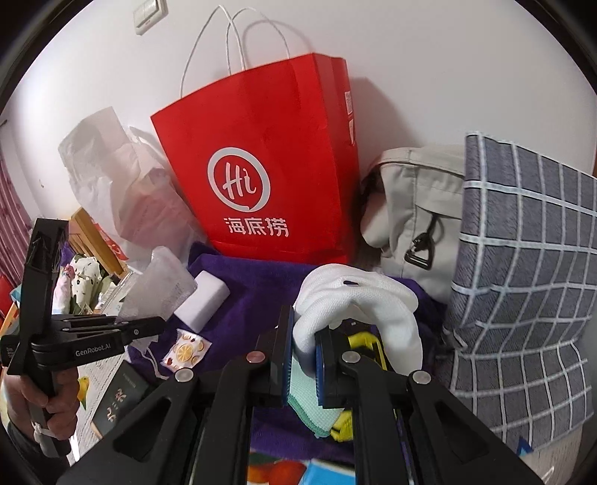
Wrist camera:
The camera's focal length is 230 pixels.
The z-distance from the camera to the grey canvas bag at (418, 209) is 21.6cm.
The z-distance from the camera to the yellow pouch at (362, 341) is 20.4cm.
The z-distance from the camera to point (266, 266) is 31.4cm.
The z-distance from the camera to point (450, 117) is 21.9cm.
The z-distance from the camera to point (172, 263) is 22.0cm.
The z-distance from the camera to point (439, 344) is 18.7cm.
